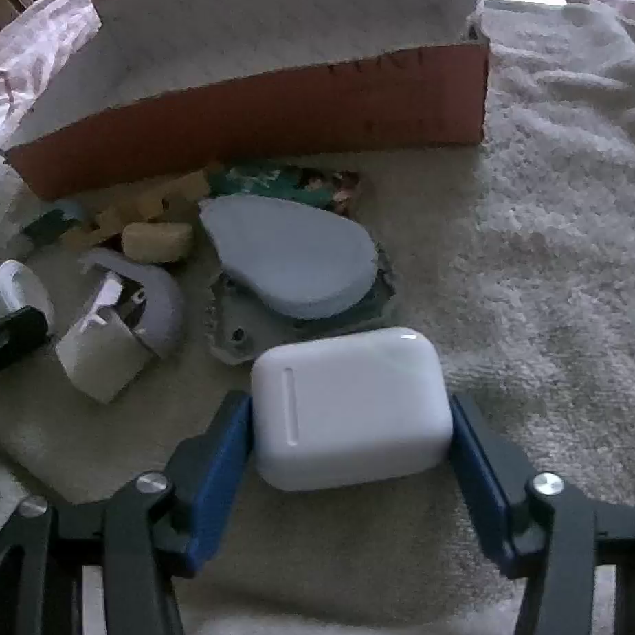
How much jaw opening does the white case at (x=357, y=407) require? Report lengths in mm. -> 51
Checking: how far is the white case at (x=357, y=407) from my camera right now? Report lengths in mm. -> 105
